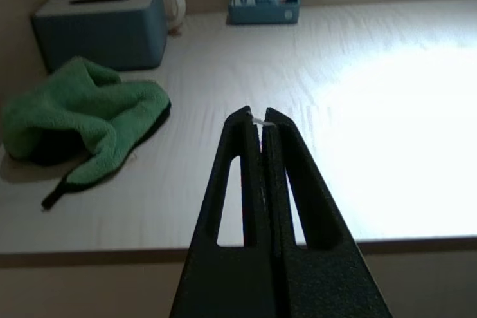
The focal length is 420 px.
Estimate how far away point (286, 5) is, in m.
0.68
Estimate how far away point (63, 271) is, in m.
0.36
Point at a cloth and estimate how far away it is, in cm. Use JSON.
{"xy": [94, 114], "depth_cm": 43.9}
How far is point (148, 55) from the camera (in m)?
0.58
